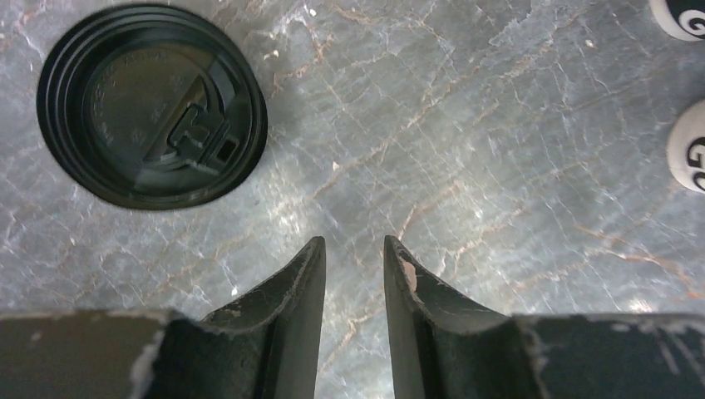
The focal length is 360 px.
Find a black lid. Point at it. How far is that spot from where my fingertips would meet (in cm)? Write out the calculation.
Where the fingertips would meet: at (353, 245), depth ≈ 14.9 cm
Black lid: at (153, 111), depth ≈ 17.0 cm
Ahead = object depth - fingertip depth = 17.0 - 14.9 = 2.1 cm
Right of the fingertips ≈ -9.6 cm
Down from the fingertips ≈ -6.1 cm
Total distance = √(ahead² + right² + down²) = √(2.1² + (-9.6)² + (-6.1)²) = 11.6 cm
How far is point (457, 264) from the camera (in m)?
0.236
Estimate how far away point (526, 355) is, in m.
0.032
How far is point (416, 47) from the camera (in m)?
0.211
